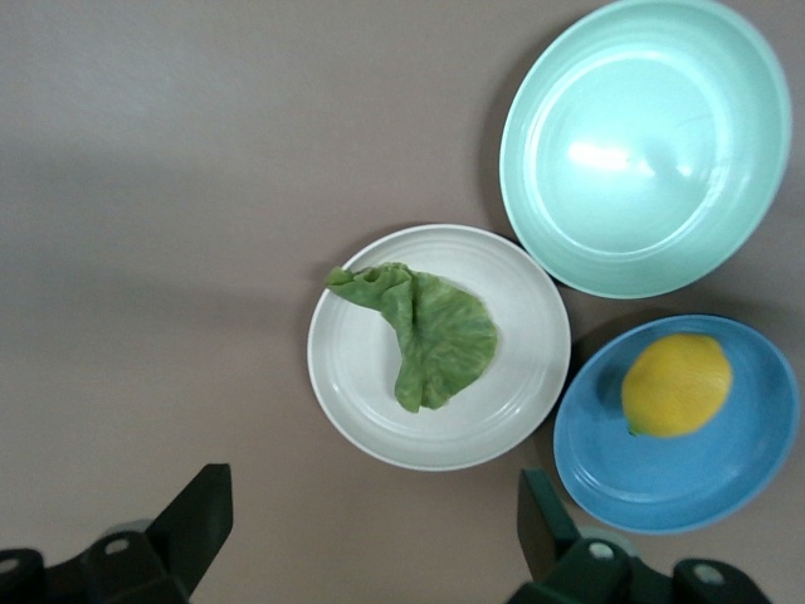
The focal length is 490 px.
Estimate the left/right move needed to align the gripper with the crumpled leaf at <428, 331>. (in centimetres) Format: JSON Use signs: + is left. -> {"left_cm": -3}
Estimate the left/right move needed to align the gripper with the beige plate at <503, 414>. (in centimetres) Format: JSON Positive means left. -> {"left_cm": -9}
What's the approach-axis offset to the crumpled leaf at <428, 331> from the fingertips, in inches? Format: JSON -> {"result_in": 8}
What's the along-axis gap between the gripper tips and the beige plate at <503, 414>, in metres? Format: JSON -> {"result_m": 0.23}
